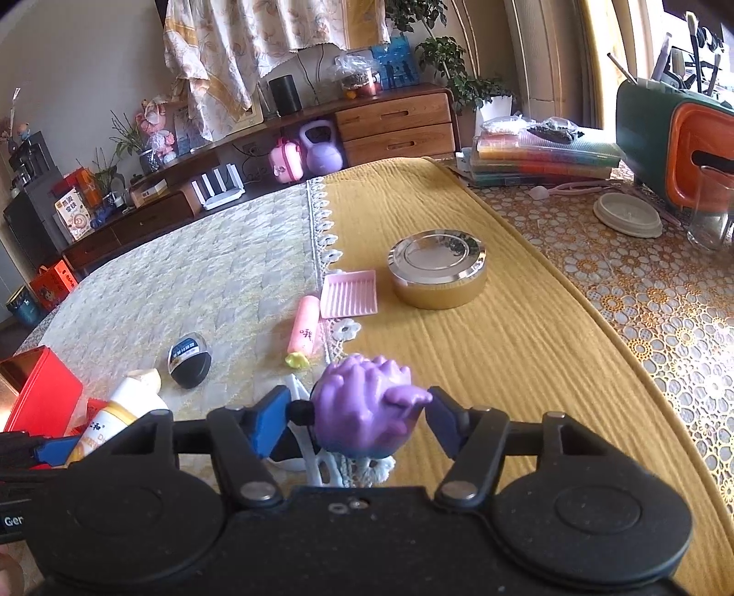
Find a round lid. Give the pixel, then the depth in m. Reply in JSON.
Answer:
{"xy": [626, 215], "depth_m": 0.265}

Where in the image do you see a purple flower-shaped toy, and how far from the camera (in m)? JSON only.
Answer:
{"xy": [367, 415], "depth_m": 0.120}

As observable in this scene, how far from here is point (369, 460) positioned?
0.16 meters

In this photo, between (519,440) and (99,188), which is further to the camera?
(99,188)

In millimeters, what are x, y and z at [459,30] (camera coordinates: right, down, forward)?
(454, -1293, 1111)

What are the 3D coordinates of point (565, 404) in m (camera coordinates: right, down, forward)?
(0.112, 0.050, 0.158)

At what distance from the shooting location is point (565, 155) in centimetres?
31.4

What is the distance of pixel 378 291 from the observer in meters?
0.27

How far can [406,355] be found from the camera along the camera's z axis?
8.39 inches

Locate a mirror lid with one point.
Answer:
(437, 272)

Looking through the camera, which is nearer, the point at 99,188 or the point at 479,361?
the point at 479,361

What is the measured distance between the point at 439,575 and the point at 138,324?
0.39 meters

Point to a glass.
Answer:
(710,215)

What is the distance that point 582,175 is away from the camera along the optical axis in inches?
12.69

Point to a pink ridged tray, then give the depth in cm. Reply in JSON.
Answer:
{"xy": [348, 293], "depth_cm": 26.6}

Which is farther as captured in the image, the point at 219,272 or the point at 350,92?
the point at 350,92

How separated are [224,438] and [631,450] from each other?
184 mm

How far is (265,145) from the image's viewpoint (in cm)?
168.0

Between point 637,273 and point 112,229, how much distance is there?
2.21 meters

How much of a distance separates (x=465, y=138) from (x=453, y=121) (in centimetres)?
11.3

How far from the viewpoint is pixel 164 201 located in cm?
150.6

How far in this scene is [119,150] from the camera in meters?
1.54
